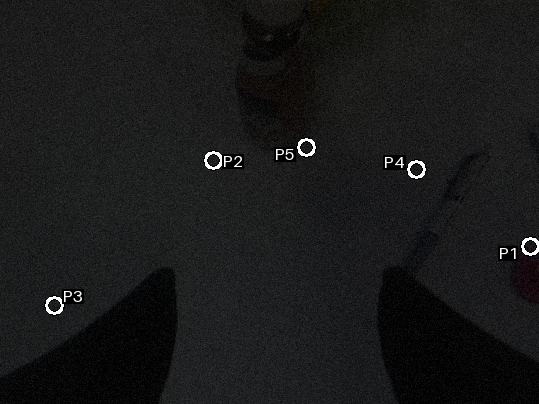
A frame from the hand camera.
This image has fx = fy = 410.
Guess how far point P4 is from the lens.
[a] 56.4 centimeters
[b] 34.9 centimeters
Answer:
b
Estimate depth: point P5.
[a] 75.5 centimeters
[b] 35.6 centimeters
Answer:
b
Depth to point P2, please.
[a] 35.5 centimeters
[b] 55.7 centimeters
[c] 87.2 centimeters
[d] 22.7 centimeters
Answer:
a
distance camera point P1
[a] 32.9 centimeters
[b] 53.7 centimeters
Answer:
a
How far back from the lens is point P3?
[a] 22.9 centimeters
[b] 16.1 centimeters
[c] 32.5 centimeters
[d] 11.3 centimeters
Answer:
c
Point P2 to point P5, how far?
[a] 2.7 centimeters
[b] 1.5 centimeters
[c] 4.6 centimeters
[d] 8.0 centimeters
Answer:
d
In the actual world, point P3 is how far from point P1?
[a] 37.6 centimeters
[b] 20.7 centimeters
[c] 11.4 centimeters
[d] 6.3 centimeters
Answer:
a
